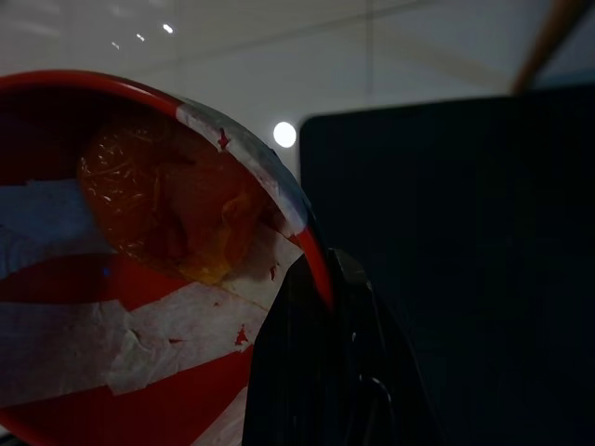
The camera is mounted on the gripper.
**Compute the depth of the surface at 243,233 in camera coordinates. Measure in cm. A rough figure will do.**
roughly 12 centimeters

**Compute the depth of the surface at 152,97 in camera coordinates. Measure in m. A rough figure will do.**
roughly 0.07 meters

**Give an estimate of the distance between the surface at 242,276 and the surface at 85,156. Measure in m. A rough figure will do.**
roughly 0.06 meters

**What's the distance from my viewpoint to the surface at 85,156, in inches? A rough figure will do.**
roughly 5 inches

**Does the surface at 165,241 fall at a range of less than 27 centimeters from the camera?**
yes

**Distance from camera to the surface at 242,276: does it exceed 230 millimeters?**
no

